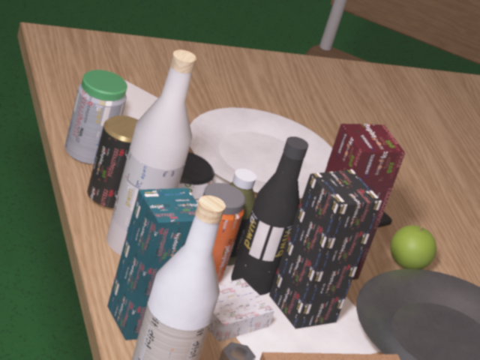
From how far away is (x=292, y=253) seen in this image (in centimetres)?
207.4

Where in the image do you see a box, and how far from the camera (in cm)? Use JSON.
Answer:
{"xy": [148, 251], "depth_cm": 190.0}

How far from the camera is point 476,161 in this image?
102.39 inches

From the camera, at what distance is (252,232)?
2081mm

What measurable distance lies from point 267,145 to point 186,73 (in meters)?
0.484

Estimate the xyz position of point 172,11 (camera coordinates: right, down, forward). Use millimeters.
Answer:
(-202, -506, 4689)

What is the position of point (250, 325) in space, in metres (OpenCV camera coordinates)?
(0.014, 0.191, 2.042)

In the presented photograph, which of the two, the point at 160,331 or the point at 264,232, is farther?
the point at 264,232

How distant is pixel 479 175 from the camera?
8.409 feet

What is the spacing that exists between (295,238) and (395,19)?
5.364 feet

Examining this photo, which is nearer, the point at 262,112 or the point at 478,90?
the point at 262,112

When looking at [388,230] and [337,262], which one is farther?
[388,230]

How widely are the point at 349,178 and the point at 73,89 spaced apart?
23.54 inches

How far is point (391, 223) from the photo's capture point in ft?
7.746

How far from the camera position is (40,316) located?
130.99 inches

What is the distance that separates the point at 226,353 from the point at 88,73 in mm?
510

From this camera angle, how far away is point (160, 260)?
1912 mm

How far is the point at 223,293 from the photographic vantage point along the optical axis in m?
2.057
